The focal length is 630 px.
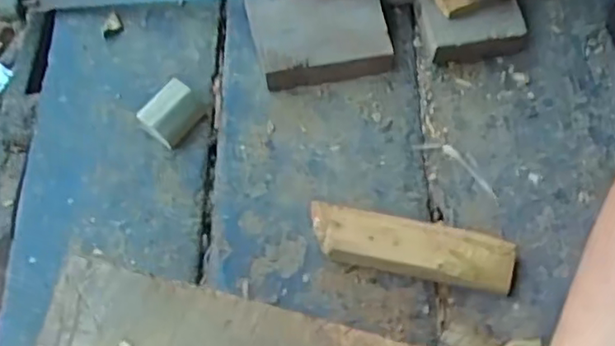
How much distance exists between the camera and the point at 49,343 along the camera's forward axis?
0.42 metres

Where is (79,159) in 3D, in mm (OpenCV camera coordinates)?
(-240, -14, 661)

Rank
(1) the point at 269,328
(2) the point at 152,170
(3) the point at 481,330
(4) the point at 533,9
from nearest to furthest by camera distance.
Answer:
(1) the point at 269,328, (3) the point at 481,330, (2) the point at 152,170, (4) the point at 533,9

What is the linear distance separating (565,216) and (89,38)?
21.68 inches

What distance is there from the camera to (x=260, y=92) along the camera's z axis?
684mm

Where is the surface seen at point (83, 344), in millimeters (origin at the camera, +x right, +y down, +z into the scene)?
(-151, 116, 424)

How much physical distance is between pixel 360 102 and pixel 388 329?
242 mm

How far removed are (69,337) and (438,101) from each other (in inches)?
17.67

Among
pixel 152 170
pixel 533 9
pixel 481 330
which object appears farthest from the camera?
pixel 533 9

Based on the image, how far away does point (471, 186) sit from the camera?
2.135 feet

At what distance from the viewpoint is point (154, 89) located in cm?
68.3

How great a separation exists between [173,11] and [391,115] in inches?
10.84

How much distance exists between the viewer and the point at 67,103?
0.69 meters

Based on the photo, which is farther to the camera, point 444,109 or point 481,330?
point 444,109

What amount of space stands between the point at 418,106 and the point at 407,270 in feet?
0.64

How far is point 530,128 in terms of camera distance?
26.62 inches

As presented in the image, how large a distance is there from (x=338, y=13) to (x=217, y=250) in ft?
0.94

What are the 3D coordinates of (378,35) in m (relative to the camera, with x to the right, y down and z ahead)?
(0.076, -0.146, 0.668)

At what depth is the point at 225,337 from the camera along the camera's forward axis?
427 mm

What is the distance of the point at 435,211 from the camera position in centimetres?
64.4

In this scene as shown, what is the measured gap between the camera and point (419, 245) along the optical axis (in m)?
0.58

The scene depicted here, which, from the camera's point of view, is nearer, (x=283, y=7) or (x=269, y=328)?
(x=269, y=328)

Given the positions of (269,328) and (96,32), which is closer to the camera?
(269,328)
